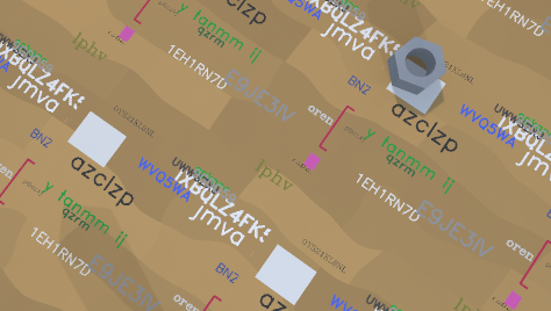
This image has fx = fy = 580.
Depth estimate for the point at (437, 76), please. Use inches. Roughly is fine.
~16 in.
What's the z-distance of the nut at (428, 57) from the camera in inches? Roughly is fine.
~16 in.
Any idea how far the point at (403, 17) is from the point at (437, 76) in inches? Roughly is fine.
~2 in.
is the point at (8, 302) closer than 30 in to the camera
Yes.
